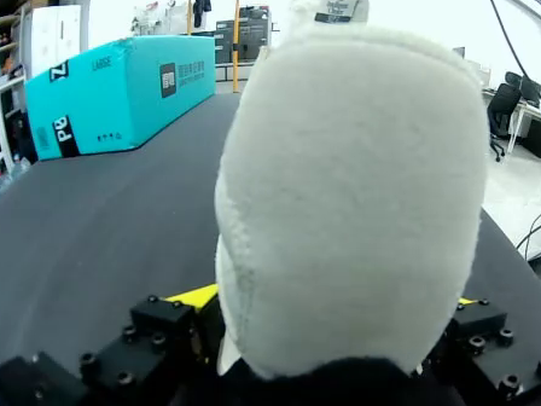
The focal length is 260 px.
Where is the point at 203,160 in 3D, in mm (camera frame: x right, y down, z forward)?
(-77, -48, 280)

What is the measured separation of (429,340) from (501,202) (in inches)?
87.50

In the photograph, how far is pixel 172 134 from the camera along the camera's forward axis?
365 mm

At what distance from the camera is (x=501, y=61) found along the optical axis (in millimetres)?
1982

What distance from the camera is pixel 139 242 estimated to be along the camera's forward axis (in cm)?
17.0

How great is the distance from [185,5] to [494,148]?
417.1cm

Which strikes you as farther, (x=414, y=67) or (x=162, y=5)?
(x=162, y=5)

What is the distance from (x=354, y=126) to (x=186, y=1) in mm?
3478

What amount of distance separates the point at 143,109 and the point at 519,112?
3711mm

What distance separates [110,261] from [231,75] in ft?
10.220

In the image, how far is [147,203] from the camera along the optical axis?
0.211 m

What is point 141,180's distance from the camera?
0.246 metres

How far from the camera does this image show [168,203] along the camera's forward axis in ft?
0.688

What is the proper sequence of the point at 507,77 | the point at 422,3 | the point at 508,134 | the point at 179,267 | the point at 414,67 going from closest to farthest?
the point at 414,67 < the point at 179,267 < the point at 507,77 < the point at 422,3 < the point at 508,134

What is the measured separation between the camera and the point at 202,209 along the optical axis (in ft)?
0.659

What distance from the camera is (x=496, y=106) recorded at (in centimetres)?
172.8

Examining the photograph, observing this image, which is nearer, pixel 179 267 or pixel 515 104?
pixel 179 267

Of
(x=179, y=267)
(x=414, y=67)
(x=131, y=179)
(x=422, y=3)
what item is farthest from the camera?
(x=422, y=3)

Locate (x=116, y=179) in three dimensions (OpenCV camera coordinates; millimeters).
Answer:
(-179, -25, 253)

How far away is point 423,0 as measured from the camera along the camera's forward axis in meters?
1.904

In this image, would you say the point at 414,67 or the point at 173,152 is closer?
the point at 414,67

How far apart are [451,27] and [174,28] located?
11.405 ft

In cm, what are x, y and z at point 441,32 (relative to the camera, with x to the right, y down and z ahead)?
(199.2, -215.1, 207.1)
